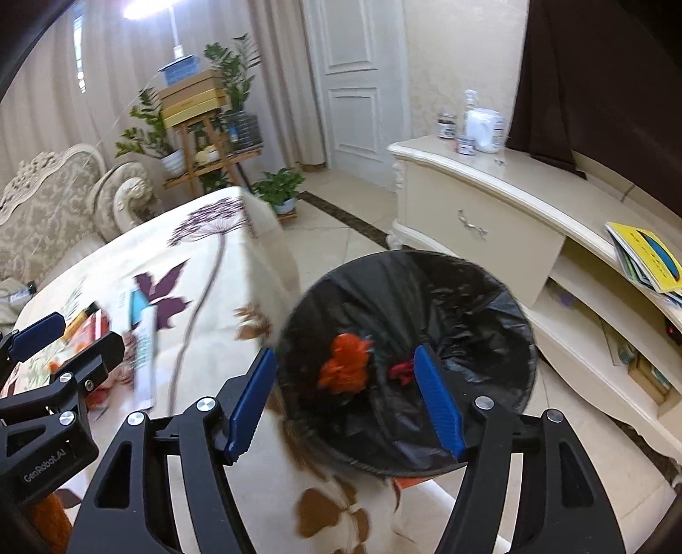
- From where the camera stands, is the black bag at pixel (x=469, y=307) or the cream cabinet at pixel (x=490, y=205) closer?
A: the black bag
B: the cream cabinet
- A
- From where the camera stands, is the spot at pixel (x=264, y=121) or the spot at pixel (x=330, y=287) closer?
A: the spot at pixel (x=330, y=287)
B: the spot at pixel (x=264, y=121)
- A
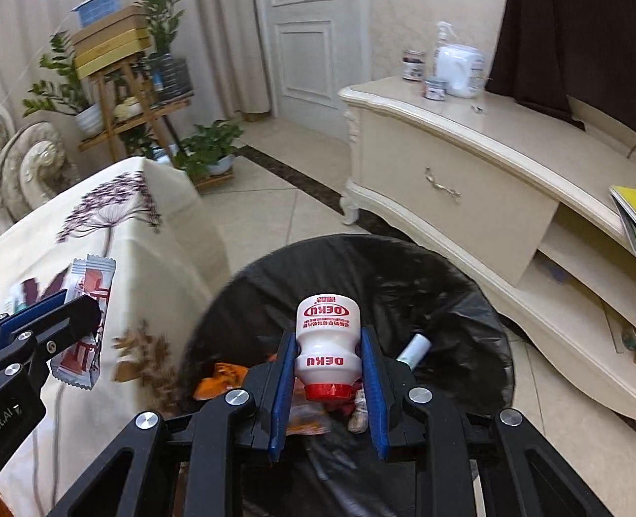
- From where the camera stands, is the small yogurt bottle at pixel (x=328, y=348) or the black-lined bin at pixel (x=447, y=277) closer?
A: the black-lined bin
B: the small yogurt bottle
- B
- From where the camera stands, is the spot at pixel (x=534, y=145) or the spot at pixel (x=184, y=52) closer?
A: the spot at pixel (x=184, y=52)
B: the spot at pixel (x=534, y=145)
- B
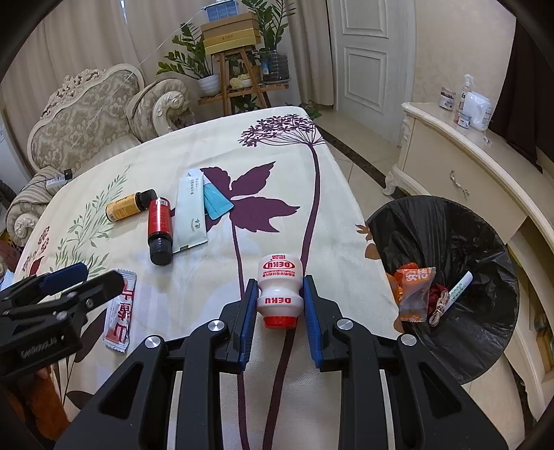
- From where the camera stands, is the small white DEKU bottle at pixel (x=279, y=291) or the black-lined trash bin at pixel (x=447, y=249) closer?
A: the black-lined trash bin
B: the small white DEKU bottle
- B
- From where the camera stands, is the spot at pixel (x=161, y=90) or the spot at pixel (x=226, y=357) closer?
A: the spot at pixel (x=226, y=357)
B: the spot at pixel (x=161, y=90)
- A
